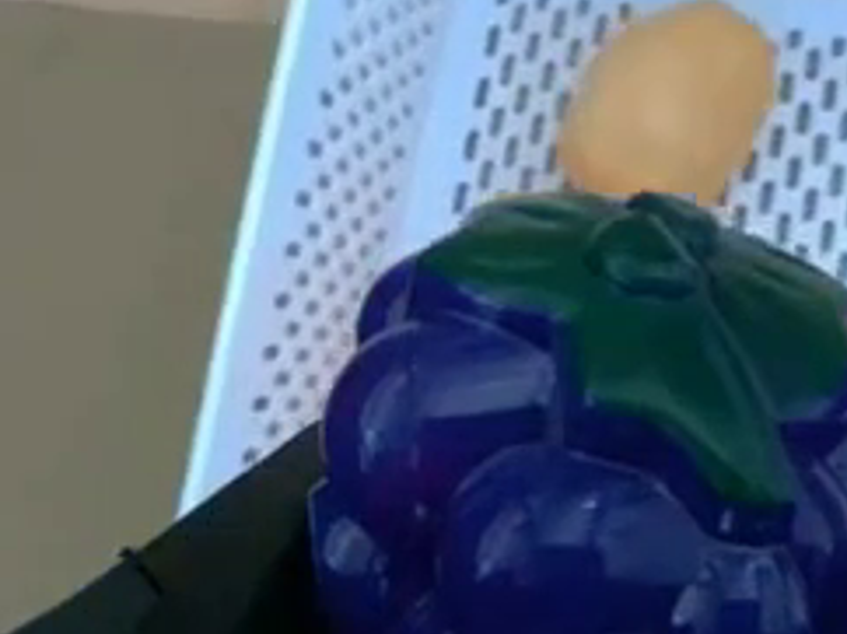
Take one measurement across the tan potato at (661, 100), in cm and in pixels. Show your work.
True size ≈ 4.1 cm
Edges: (592, 66), (749, 144)
Size in the image = √((749 - 592)² + (144 - 66)²) = 175 px
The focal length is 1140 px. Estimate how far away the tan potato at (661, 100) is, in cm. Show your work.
Depth = focal length · true size / size in the image = 1140 · 4.1 / 175 = 26.7 cm
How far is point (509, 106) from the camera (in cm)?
29.8
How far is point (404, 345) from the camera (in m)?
0.080
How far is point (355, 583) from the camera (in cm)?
7.8
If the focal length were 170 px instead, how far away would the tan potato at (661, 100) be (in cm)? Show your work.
Depth = focal length · true size / size in the image = 170 · 4.1 / 175 = 4.0 cm
